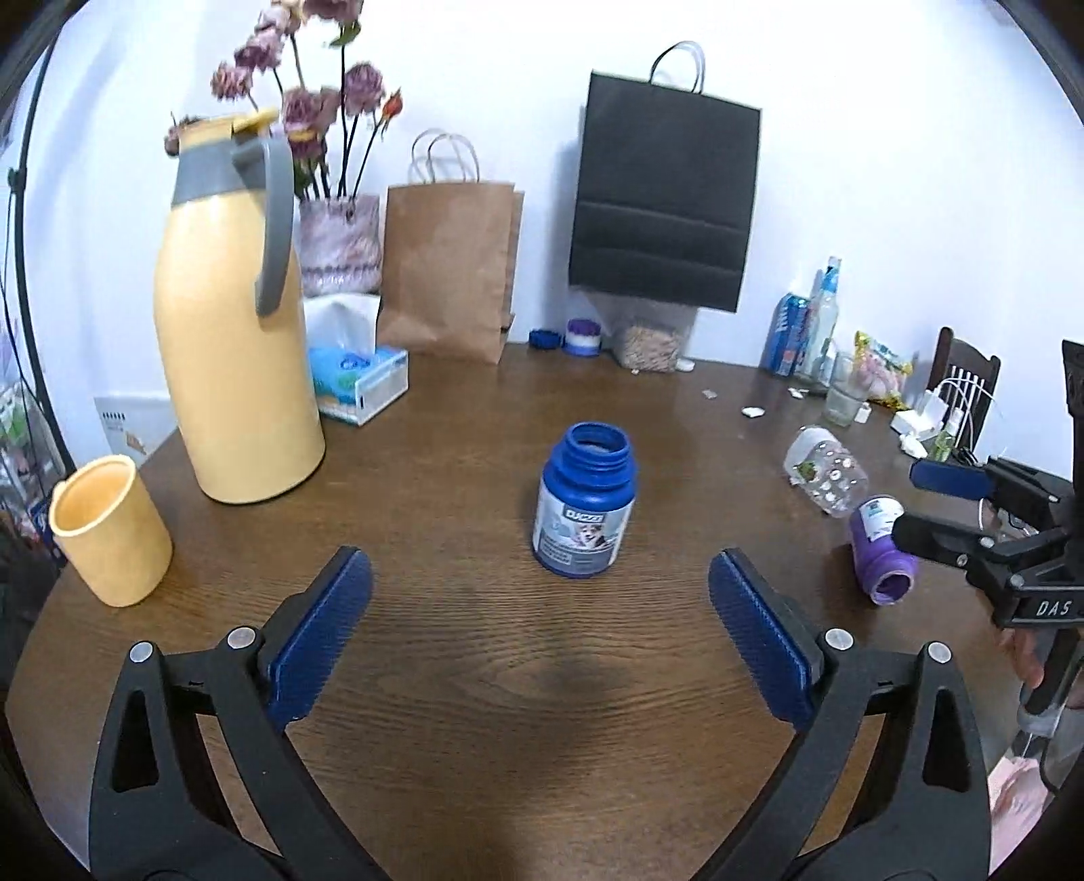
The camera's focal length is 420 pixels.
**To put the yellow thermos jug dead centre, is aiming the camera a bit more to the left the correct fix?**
yes

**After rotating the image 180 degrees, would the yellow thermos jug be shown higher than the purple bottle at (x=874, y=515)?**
no

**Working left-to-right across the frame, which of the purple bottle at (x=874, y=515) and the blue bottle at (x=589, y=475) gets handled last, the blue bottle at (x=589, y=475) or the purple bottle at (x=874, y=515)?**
the purple bottle

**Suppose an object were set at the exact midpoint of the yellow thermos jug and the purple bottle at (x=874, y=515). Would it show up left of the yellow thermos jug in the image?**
no

